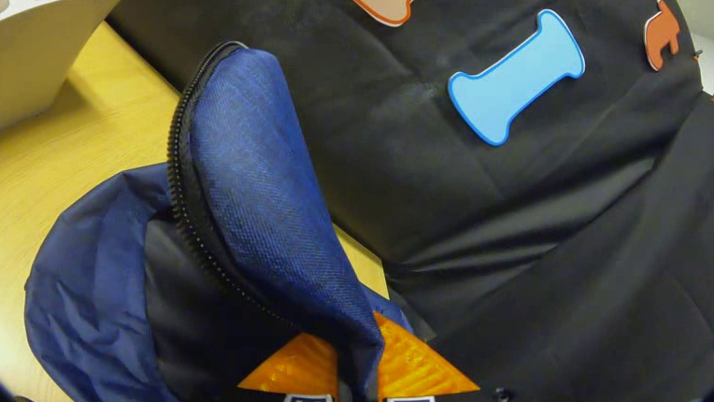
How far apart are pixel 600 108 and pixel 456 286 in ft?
1.696

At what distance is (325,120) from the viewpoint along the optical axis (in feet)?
1.411

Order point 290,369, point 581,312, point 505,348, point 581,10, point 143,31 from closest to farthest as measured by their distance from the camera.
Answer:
point 290,369 < point 581,10 < point 143,31 < point 581,312 < point 505,348

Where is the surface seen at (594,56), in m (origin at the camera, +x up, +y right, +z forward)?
(0.272, 0.407, 0.327)

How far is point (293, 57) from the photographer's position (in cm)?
37.1

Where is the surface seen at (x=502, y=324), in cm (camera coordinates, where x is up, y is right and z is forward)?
(-31.0, 31.1, 54.2)

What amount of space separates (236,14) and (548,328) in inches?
33.03

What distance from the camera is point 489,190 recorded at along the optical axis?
48.5 cm

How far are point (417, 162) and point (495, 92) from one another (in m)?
0.176

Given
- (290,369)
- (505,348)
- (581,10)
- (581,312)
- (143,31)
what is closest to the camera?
(290,369)

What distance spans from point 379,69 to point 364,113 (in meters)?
0.077

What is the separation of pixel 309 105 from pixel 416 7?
22.3cm

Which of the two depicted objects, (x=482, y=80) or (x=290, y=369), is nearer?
(x=290, y=369)

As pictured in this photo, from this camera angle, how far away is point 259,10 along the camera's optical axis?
32.4cm

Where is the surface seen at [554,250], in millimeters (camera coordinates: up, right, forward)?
(-129, 430, 543)

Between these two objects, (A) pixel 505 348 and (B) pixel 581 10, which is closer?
(B) pixel 581 10

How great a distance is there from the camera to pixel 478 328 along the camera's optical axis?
1.882ft

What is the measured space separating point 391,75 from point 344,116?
0.320 ft

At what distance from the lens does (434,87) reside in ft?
1.261

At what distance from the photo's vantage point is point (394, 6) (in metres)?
0.313

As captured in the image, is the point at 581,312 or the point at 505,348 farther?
the point at 505,348

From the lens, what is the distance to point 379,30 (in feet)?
1.110

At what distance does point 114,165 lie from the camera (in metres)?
0.257
